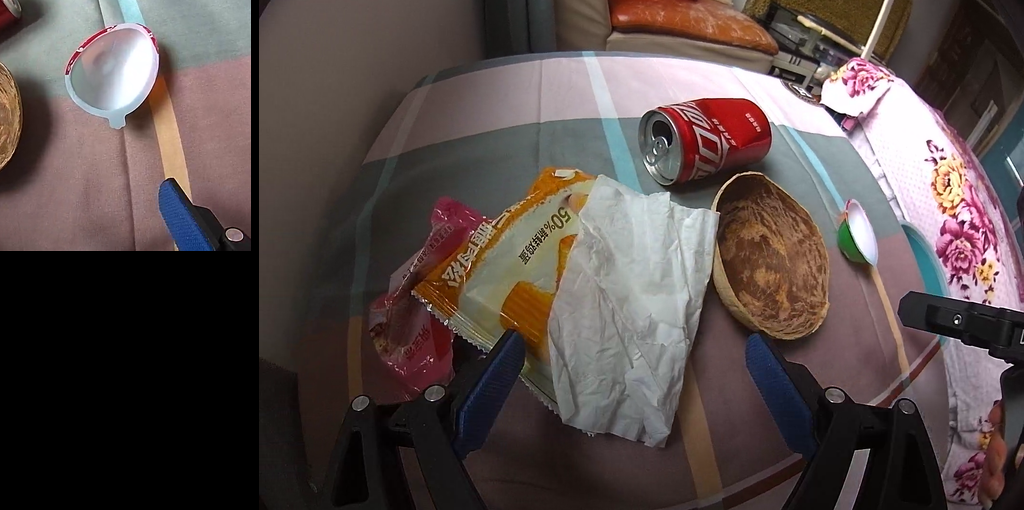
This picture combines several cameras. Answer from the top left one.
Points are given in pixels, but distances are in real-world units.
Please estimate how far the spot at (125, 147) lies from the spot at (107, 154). Around 1.3 cm, point to point.
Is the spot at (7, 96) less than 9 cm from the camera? No
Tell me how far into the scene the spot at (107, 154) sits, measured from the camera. It's about 17.3 cm away.
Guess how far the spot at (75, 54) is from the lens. That's 16.2 cm.
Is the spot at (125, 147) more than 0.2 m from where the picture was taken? No
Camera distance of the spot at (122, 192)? That's 16.5 cm.
